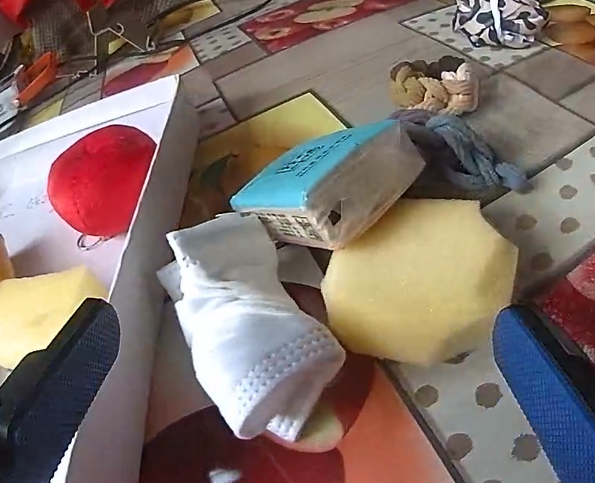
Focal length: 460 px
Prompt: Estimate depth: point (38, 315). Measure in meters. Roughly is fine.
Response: 0.17 m

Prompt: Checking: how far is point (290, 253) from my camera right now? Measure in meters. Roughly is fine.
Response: 0.20 m

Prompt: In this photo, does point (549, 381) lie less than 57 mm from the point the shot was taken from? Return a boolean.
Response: False

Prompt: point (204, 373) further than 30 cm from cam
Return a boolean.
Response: False

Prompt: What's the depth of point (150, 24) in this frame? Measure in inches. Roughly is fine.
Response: 21 in

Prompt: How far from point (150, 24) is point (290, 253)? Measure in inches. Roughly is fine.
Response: 19 in

